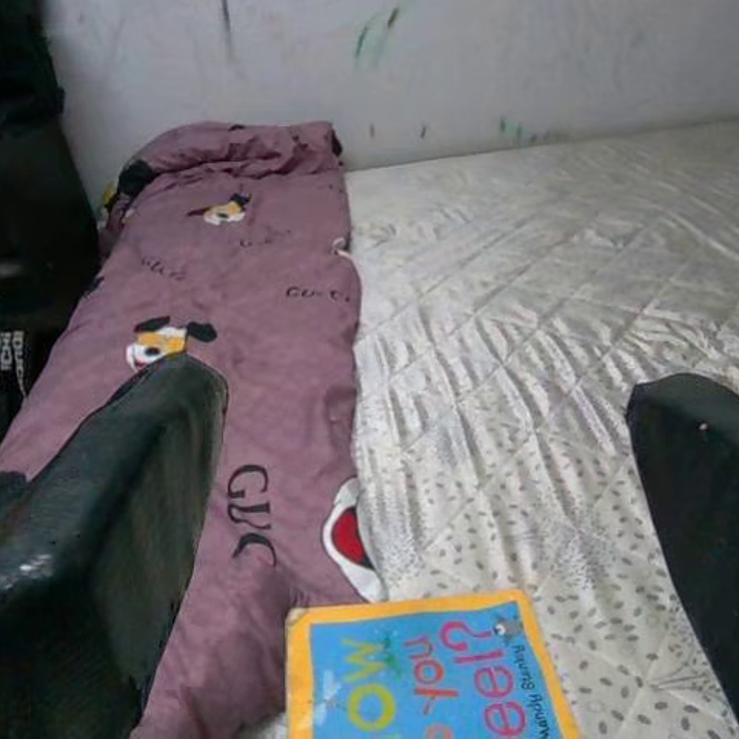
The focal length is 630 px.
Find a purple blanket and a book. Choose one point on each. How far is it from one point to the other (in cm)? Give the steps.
Purple blanket: at (230, 273), depth ≈ 99.5 cm
Book: at (434, 668), depth ≈ 43.9 cm
Difference across the image ≈ 45.0 cm
Depth difference = 99.5 - 43.9 = 55.6 cm
Distance = sqrt(difference across the image^2 + depth difference^2) = sqrt(45.0^2 + 55.6^2) = 71.5 cm
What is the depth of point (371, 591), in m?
0.50
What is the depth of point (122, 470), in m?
0.07
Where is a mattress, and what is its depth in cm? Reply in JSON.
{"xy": [541, 280], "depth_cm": 91.5}
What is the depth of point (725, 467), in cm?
7.5
